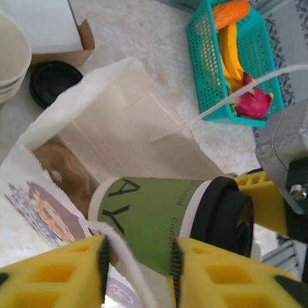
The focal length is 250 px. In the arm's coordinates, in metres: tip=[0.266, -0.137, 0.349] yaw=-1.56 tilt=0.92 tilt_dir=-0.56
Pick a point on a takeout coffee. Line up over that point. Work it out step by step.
Takeout coffee: pixel (156, 215)
Going straight down, the gripper lands at: (3, 232)
Gap right in the picture ≈ 0.053 m
Gap up in the picture ≈ 0.016 m
Picture right, in the arm's axes = (cos(yaw), sin(yaw)) = (cos(-1.56), sin(-1.56)) = (0.011, -1.000)
Picture up, in the arm's axes = (-sin(yaw), cos(yaw)) = (1.000, 0.011)
Move = gap right * picture right + gap up * picture up = 0.053 * (0.011, -1.000) + 0.016 * (1.000, 0.011) = (0.017, -0.053) m
Goal = tip + move = (0.266, -0.137) + (0.017, -0.053) = (0.283, -0.190) m
Distance to move = sqrt(0.017^2 + (-0.053)^2) = 0.056 m
Already lined up (within 0.02 m)? 0.056 >= 0.02, so no
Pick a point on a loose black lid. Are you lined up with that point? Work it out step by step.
Loose black lid: pixel (54, 84)
Going straight down, the gripper lands at: (3, 232)
Gap right in the picture ≈ 0.039 m
Gap up in the picture ≈ 0.241 m
Picture right, in the arm's axes = (cos(yaw), sin(yaw)) = (cos(-1.56), sin(-1.56)) = (0.011, -1.000)
Picture up, in the arm's axes = (-sin(yaw), cos(yaw)) = (1.000, 0.011)
Move = gap right * picture right + gap up * picture up = 0.039 * (0.011, -1.000) + 0.241 * (1.000, 0.011) = (0.241, -0.036) m
Goal = tip + move = (0.266, -0.137) + (0.241, -0.036) = (0.507, -0.173) m
Distance to move = sqrt(0.241^2 + (-0.036)^2) = 0.244 m
Lined up (within 0.02 m)? 0.244 >= 0.02, so no
